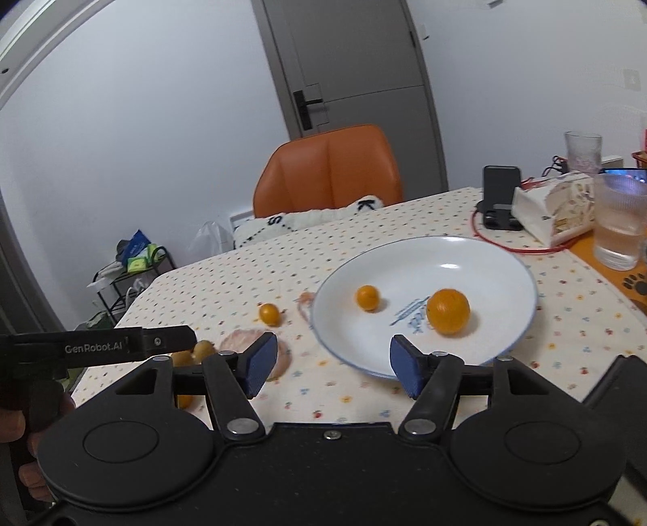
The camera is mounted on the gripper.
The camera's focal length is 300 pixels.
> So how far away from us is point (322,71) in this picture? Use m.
1.448 m
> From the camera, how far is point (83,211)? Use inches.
63.5 in
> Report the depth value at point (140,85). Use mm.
1326 mm
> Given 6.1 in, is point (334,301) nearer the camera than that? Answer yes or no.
No
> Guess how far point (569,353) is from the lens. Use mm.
184 mm
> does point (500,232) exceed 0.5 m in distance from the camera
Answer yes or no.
No
